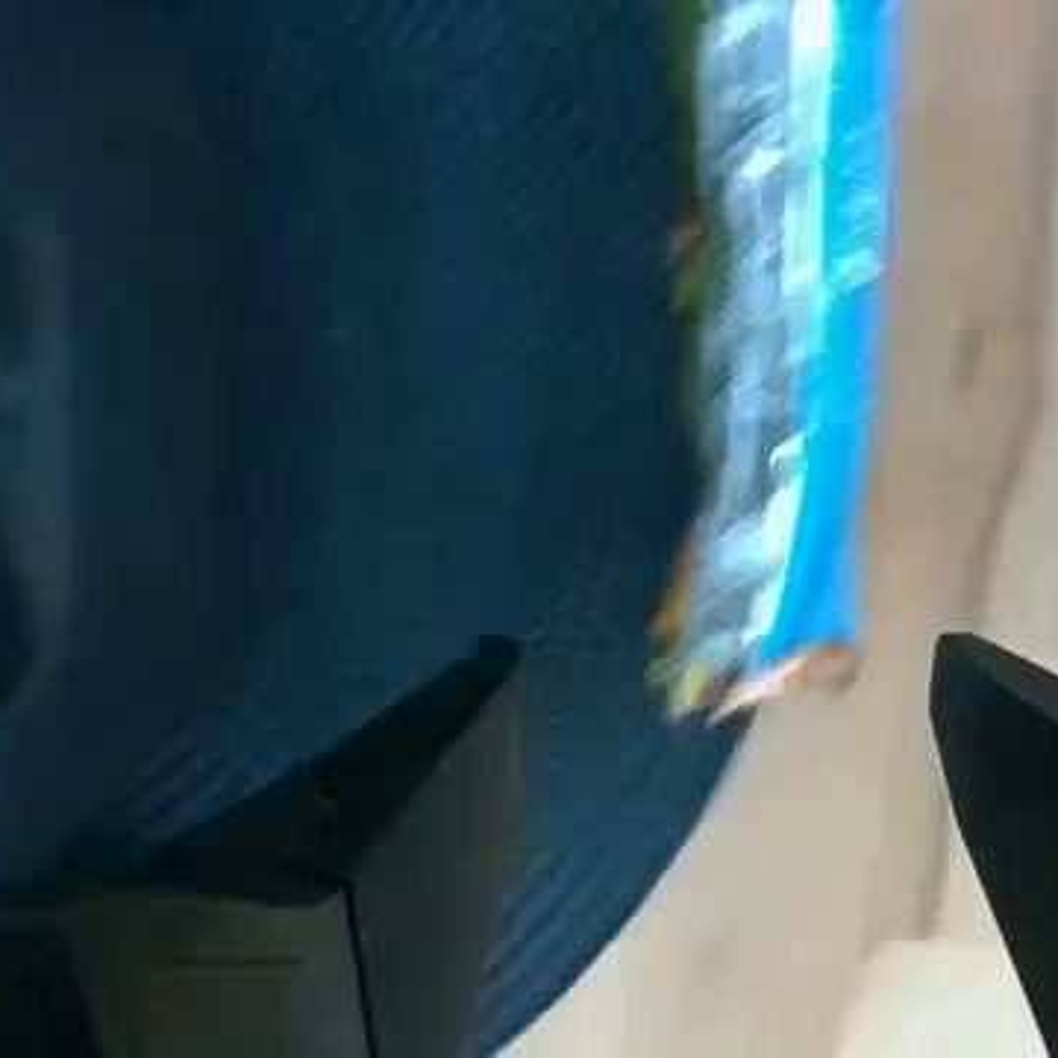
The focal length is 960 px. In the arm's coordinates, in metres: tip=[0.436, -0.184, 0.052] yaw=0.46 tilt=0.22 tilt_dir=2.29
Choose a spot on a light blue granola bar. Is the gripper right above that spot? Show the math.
Light blue granola bar: pixel (777, 354)
Where the gripper would land: (747, 622)
Gap right in the picture ≈ 0.003 m
Gap up in the picture ≈ 0.038 m
Picture right, in the arm's axes = (cos(yaw), sin(yaw)) = (cos(0.46), sin(0.46)) = (0.896, 0.444)
Picture up, in the arm's axes = (-sin(yaw), cos(yaw)) = (-0.444, 0.896)
Move = gap right × picture right + gap up × picture up = 0.003 × (0.896, 0.444) + 0.038 × (-0.444, 0.896) = (-0.014, 0.035) m
Goal = tip + move = (0.436, -0.184) + (-0.014, 0.035) = (0.422, -0.149) m
Distance to move = √((-0.014)² + 0.035²) = 0.038 m
Lined up (within 0.02 m)? 0.038 ≥ 0.02, so no
